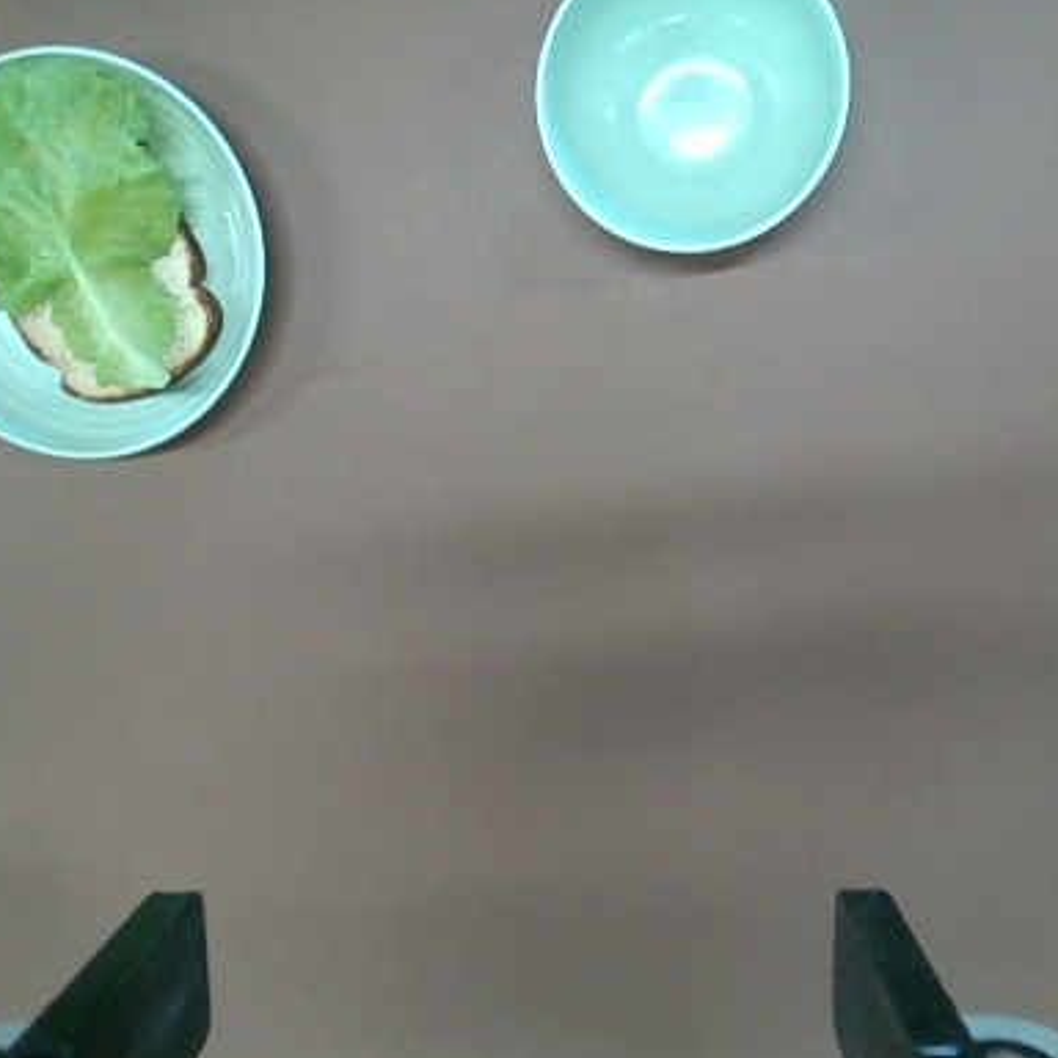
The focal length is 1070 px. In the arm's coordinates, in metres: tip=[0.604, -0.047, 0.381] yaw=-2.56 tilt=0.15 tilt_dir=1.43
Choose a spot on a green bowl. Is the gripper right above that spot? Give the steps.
Green bowl: at (695, 59)
Spot straight below the gripper: (646, 479)
Offset right in the image ≈ 0.025 m
Offset up in the image ≈ 0.198 m
Image right, in the arm's axes = (cos(yaw), sin(yaw)) = (cos(-2.56), sin(-2.56)) = (-0.836, -0.549)
Image up, in the arm's axes = (-sin(yaw), cos(yaw)) = (0.549, -0.836)
Move = offset right * image right + offset up * image up = 0.025 * (-0.836, -0.549) + 0.198 * (0.549, -0.836) = (0.088, -0.179) m
Target = tip + move = (0.604, -0.047) + (0.088, -0.179) = (0.692, -0.226) m
Length of the move = sqrt(0.088^2 + (-0.179)^2) = 0.199 m
Lined up (within 0.02 m)? 0.199 >= 0.02, so no
